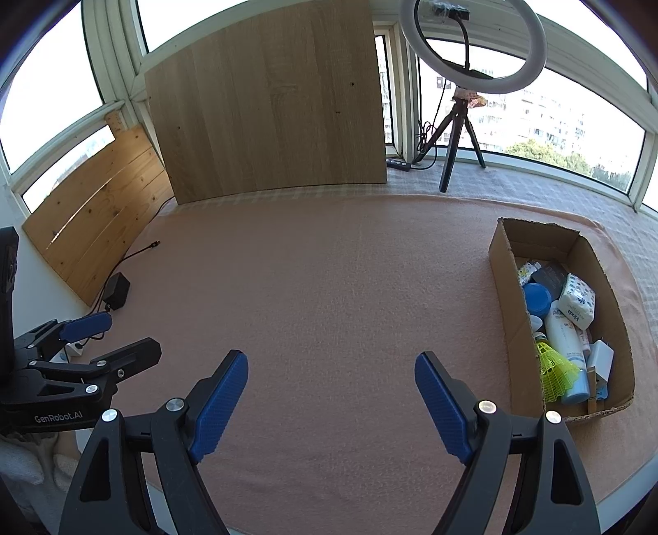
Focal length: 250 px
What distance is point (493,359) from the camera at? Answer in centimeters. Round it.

23 cm

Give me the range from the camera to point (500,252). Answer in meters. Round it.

0.27 m

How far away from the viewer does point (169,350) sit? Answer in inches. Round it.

12 in

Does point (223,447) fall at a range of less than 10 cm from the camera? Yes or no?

no

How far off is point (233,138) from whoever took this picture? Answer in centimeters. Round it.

45 cm

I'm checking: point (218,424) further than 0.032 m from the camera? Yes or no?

yes

